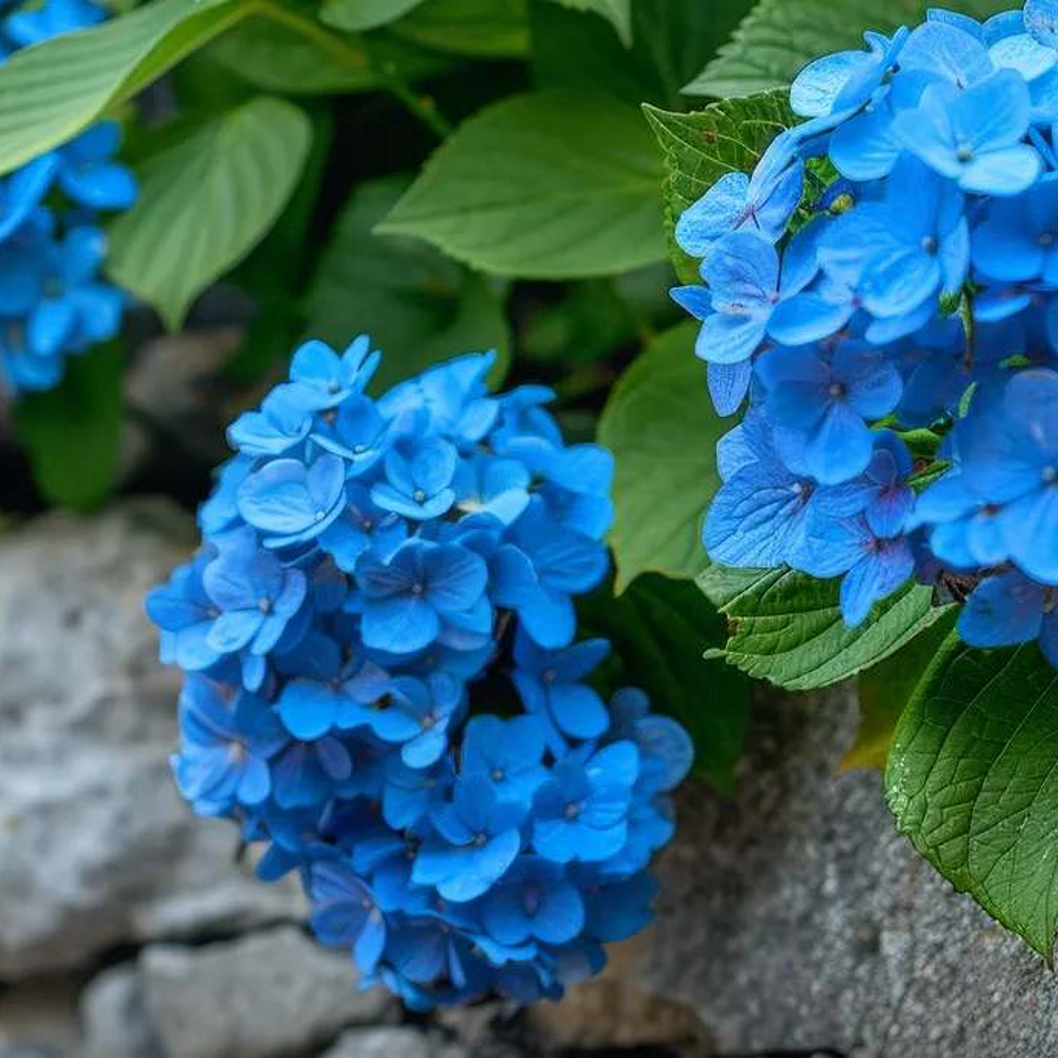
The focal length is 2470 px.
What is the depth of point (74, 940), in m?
0.83
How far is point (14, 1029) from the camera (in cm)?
86.4
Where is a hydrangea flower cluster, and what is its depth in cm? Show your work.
Position in the image: (422, 677)
Opposite edges: (311, 345), (520, 997)
Size in the image = sqrt((520 - 311)^2 + (997 - 345)^2) = 685 px
Physical size: about 16.4 cm
Distance from the camera = focal length * physical size / size in the image = 2470 * 16.4 / 685 = 59.1 cm
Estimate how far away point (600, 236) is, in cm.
64.6
